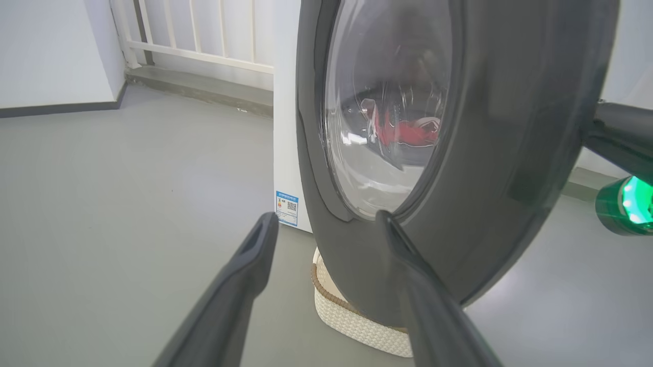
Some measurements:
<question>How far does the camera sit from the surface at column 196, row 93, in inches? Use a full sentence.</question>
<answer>In this image, the depth of the surface at column 196, row 93 is roughly 57.6 inches.</answer>
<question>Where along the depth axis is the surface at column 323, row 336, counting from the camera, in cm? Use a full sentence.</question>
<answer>The distance from the camera to the surface at column 323, row 336 is 53.9 centimetres.</answer>
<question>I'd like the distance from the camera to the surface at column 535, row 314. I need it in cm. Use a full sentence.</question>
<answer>From the viewpoint of this photo, the surface at column 535, row 314 is 64.0 centimetres away.</answer>
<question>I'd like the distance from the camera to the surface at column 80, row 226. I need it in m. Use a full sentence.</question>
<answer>The surface at column 80, row 226 sits 0.687 metres from the camera.</answer>
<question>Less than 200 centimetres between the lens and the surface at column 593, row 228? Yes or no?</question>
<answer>Yes</answer>
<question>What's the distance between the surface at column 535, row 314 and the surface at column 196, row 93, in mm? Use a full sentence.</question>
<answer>Going straight from the surface at column 535, row 314 to the surface at column 196, row 93 covers 1823 millimetres.</answer>
